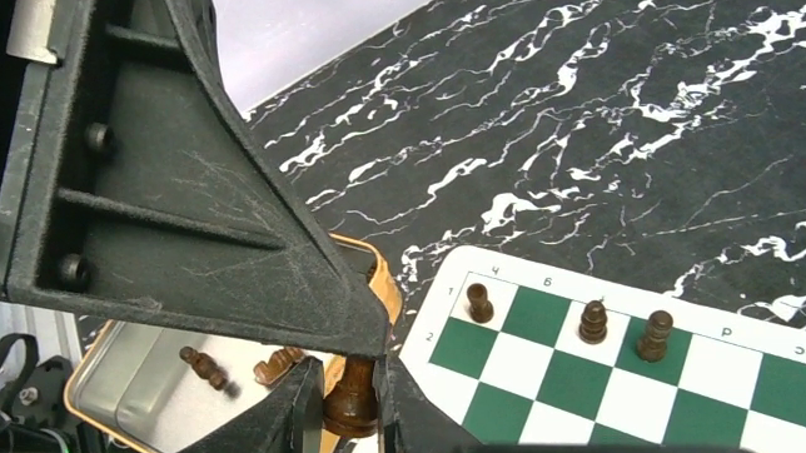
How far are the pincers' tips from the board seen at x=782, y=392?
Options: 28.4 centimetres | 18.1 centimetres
28.4 centimetres
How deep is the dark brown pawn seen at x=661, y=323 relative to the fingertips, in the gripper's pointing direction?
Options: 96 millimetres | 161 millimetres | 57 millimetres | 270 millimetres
96 millimetres
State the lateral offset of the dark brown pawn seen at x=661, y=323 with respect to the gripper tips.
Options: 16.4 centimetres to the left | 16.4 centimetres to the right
16.4 centimetres to the right
